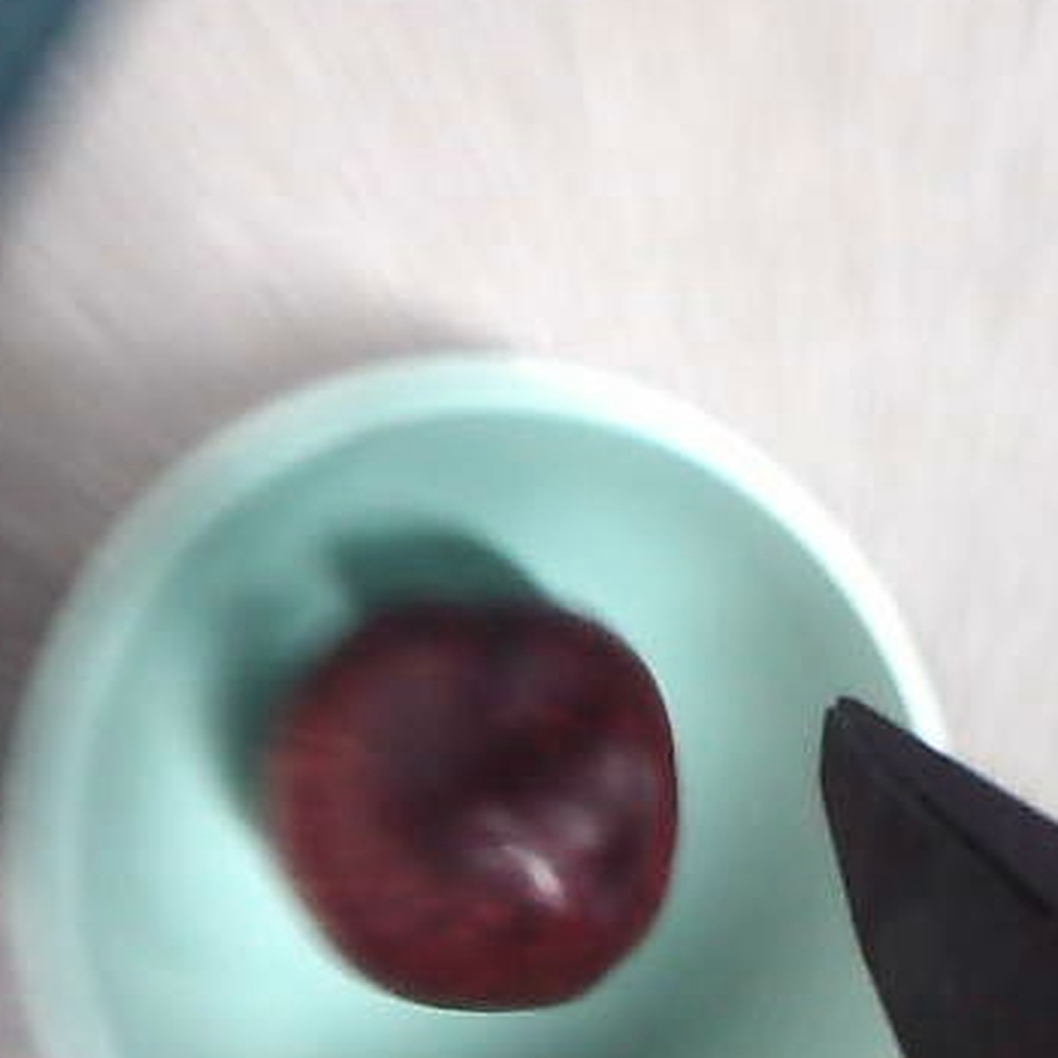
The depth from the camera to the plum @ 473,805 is 178 millimeters.
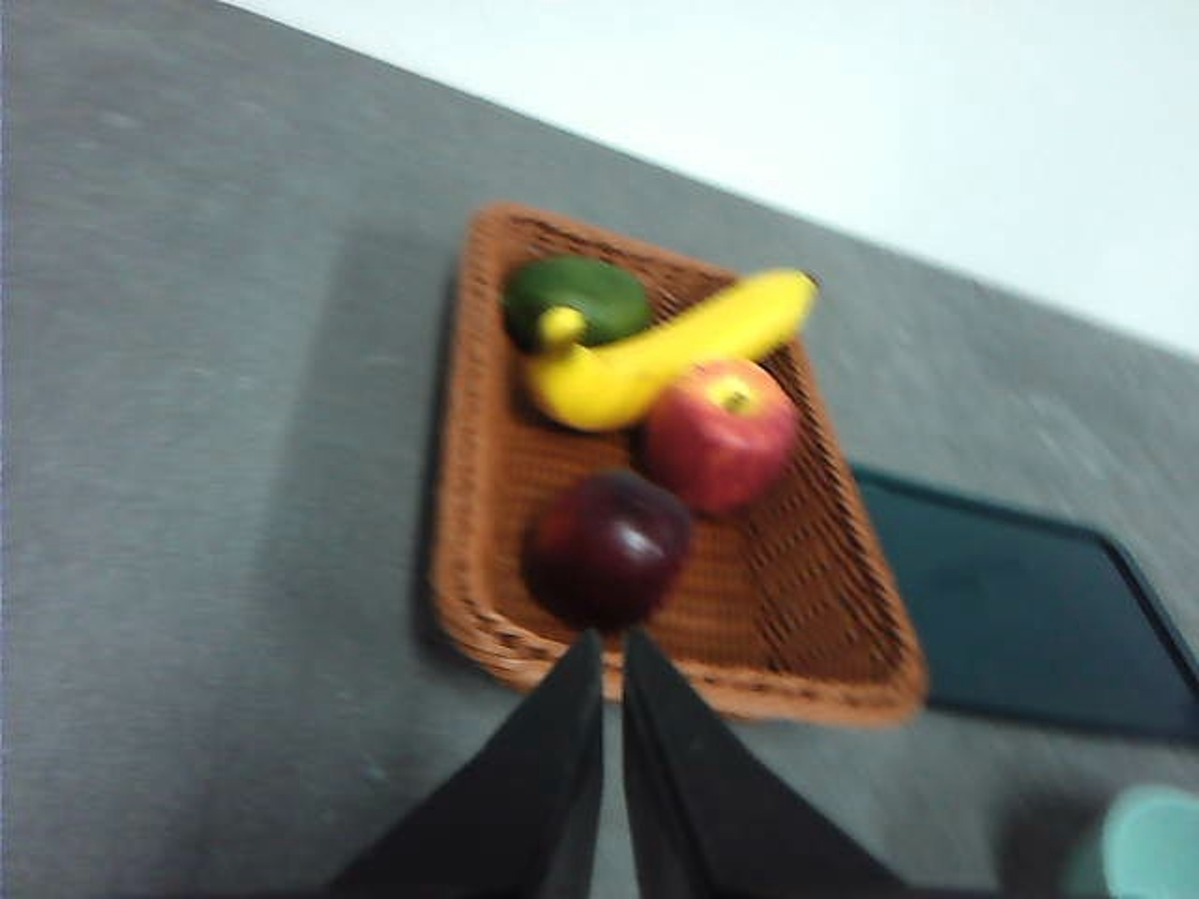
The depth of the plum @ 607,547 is 318 millimeters.
